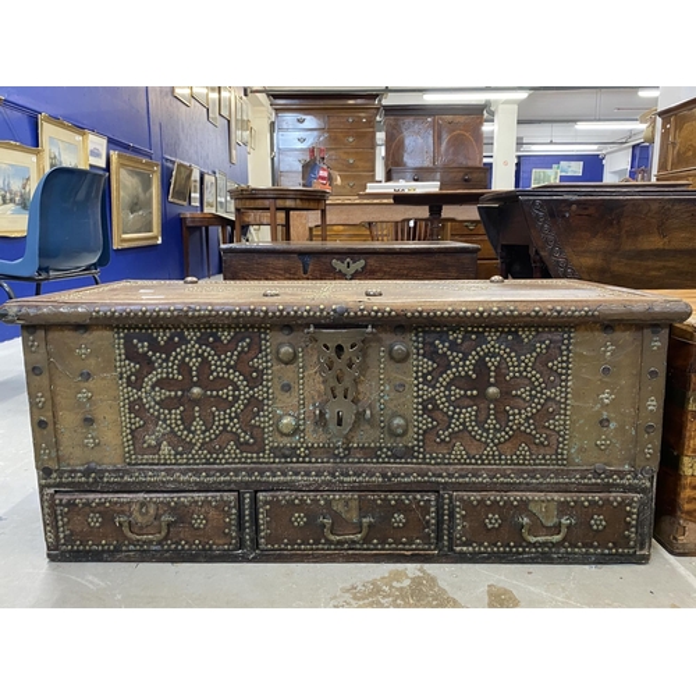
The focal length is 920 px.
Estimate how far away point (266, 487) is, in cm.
185.3
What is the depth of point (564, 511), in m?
1.837
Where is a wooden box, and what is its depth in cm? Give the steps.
Position in the image: (348, 261)
Endpoints: (223, 261), (476, 258)
Span in the image = sqrt((476 - 223)^2 + (261 - 258)^2) = 253 px
Actual span ≈ 90.3 cm
Distance = focal length * actual span / span in the image = 920 * 90.3 / 253 = 328.4 cm
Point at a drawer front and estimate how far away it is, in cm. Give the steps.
Position in the image: (550, 524)
Endpoints: (454, 524), (650, 524)
Span in the image = 650 - 454 = 196 px
Actual span ≈ 39.2 cm
Distance = focal length * actual span / span in the image = 920 * 39.2 / 196 = 184.0 cm
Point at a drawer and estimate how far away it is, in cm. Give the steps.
Position in the image: (146, 522)
Endpoints: (56, 521), (237, 522)
Span in the image = sqrt((237 - 56)^2 + (522 - 521)^2) = 181 px
Actual span ≈ 36.4 cm
Distance = focal length * actual span / span in the image = 920 * 36.4 / 181 = 185.0 cm
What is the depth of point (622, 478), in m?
1.827
